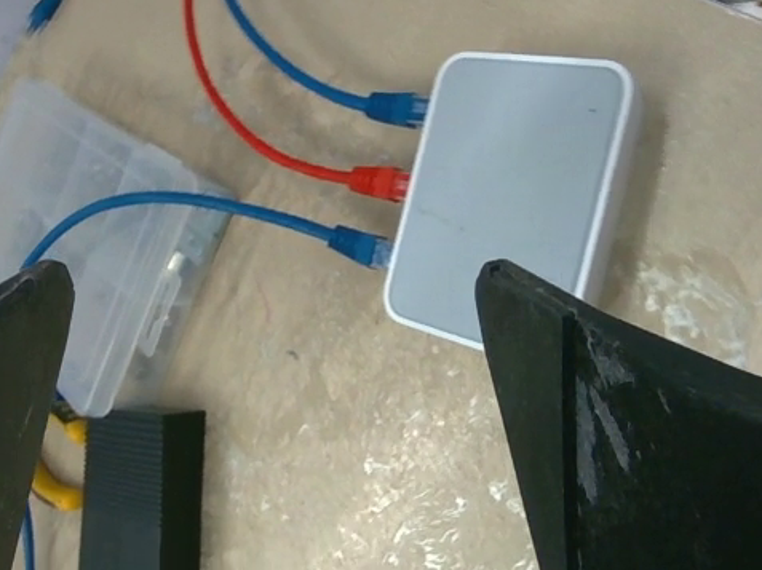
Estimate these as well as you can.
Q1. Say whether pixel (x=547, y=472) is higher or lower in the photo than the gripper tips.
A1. Lower.

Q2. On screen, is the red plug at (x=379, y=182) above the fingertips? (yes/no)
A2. Yes.

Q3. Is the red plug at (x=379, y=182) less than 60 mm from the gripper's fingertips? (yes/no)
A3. No.

